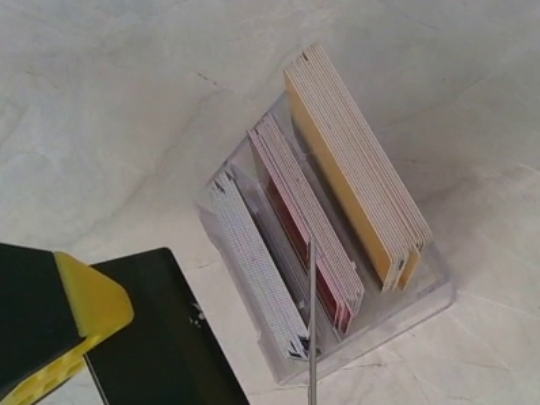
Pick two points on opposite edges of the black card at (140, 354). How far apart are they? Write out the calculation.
Real size ~ 5.1 cm
Edge pixels: (94, 378), (205, 322)
Size in pixels = sqrt((205 - 94)**2 + (378 - 322)**2) = 124 px
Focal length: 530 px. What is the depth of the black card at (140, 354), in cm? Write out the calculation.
Depth = focal length * real size / size in pixels = 530 * 5.1 / 124 = 21.8 cm
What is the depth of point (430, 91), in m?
0.249
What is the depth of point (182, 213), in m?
0.335
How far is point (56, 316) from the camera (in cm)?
18.2
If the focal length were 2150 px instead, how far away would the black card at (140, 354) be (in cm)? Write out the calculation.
Depth = focal length * real size / size in pixels = 2150 * 5.1 / 124 = 88.4 cm
